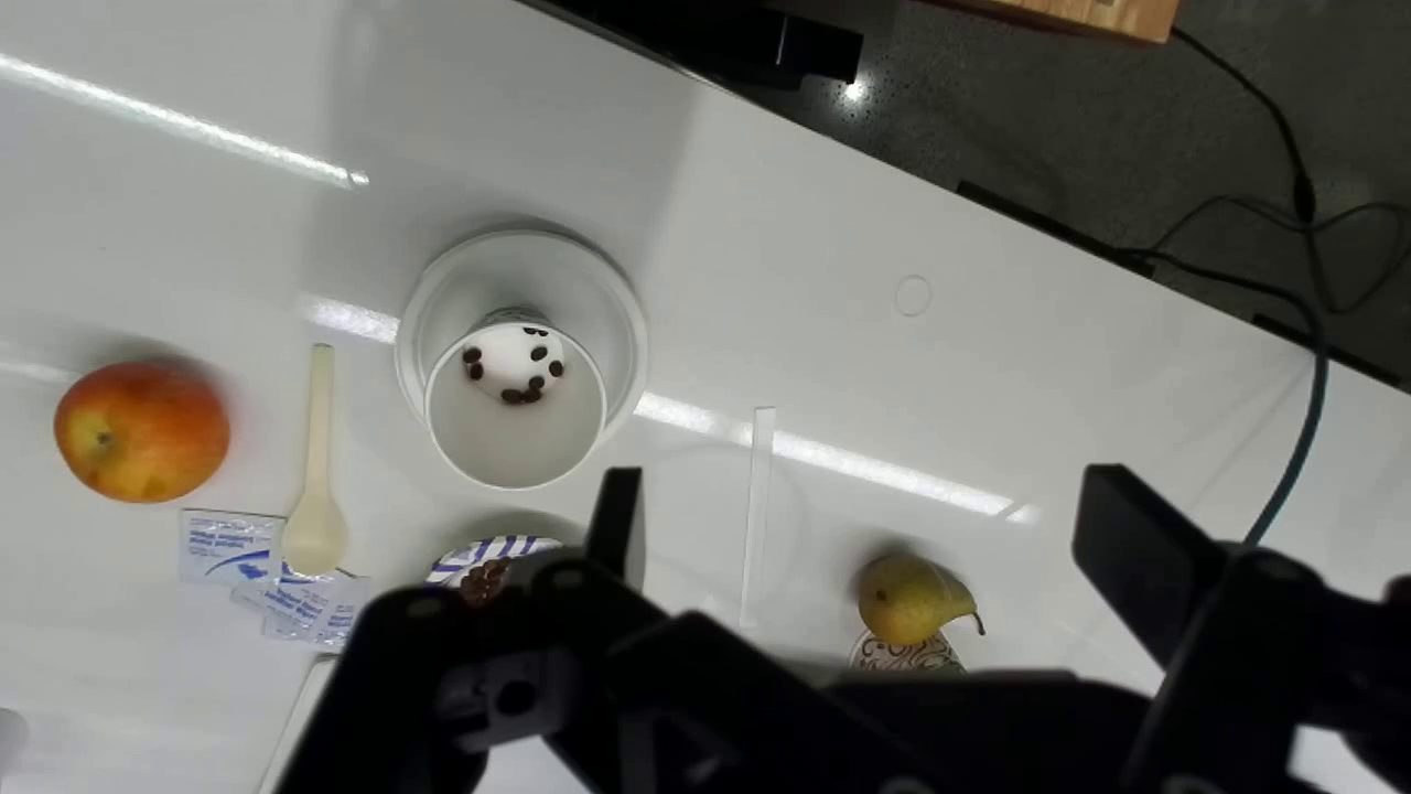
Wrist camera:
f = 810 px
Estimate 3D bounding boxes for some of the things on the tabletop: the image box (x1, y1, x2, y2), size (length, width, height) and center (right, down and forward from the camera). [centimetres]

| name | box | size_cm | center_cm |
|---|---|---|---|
| red apple | [54, 363, 229, 503] | [7.4, 6.2, 6.1] | [-29.5, 1.3, 43.6] |

